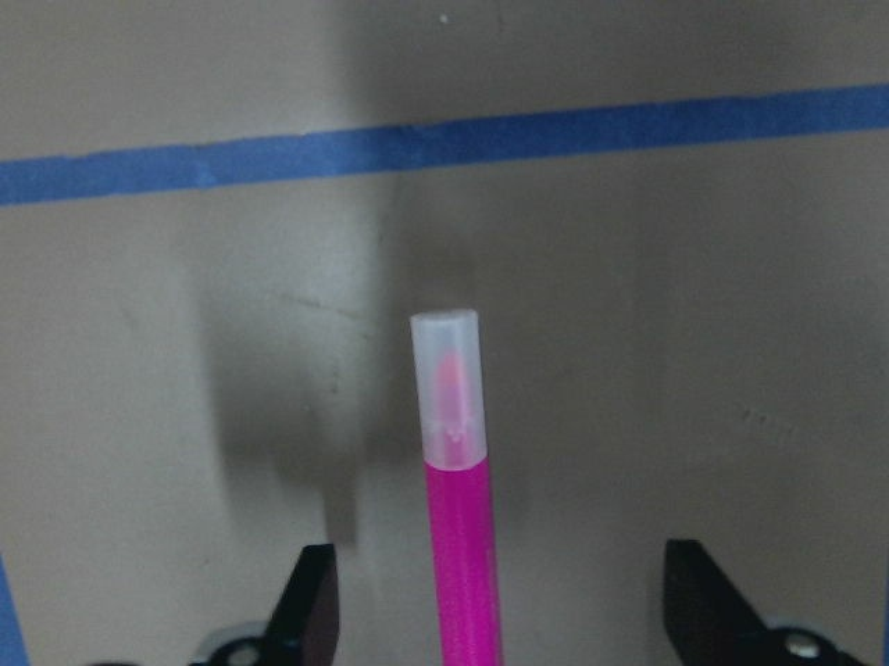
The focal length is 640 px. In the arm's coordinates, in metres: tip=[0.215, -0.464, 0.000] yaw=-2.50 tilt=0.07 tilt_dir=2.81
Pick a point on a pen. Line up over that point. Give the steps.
Pen: at (446, 336)
Going straight down, the gripper lands at: (496, 557)
Gap right in the picture ≈ -0.012 m
Gap up in the picture ≈ 0.058 m
Picture right, in the arm's axes = (cos(yaw), sin(yaw)) = (cos(-2.50), sin(-2.50)) = (-0.801, -0.598)
Picture up, in the arm's axes = (-sin(yaw), cos(yaw)) = (0.598, -0.801)
Move = gap right × picture right + gap up × picture up = -0.012 × (-0.801, -0.598) + 0.058 × (0.598, -0.801) = (0.044, -0.039) m
Target = tip + move = (0.215, -0.464) + (0.044, -0.039) = (0.259, -0.503) m
Distance to move = √(0.044² + (-0.039)²) = 0.059 m
Lined up already (within 0.02 m)? 0.059 ≥ 0.02, so no
